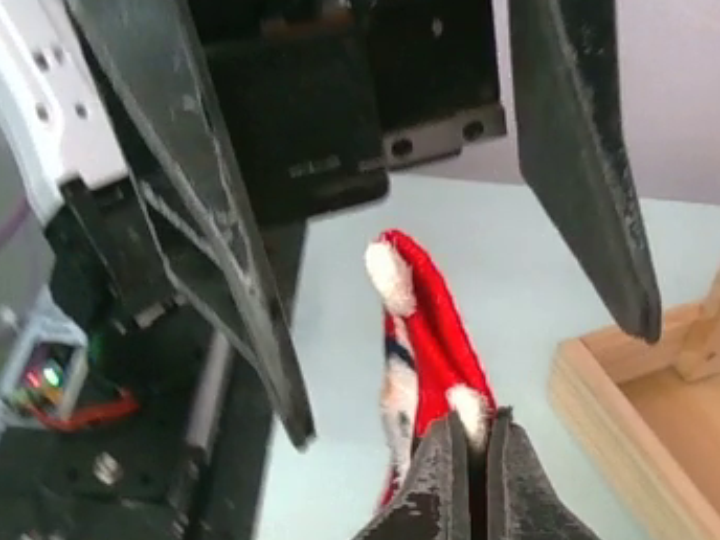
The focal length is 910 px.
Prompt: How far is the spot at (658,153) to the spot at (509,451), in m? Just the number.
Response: 0.749

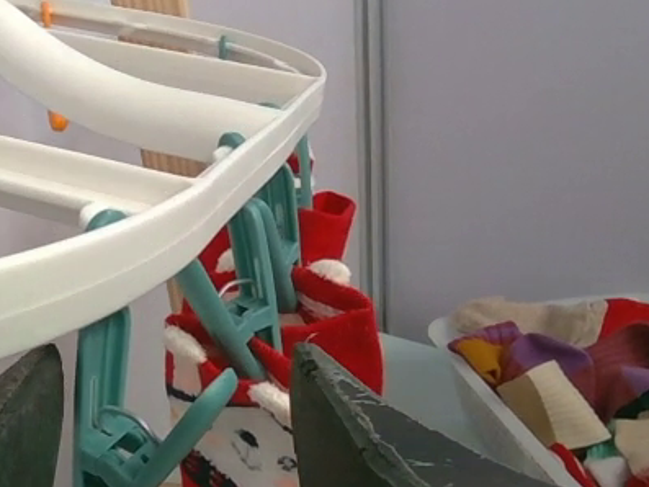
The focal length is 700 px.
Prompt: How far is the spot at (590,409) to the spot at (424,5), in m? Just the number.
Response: 0.504

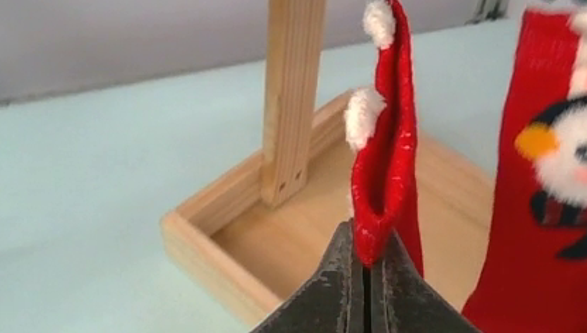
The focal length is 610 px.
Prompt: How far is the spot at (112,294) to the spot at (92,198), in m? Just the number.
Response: 0.107

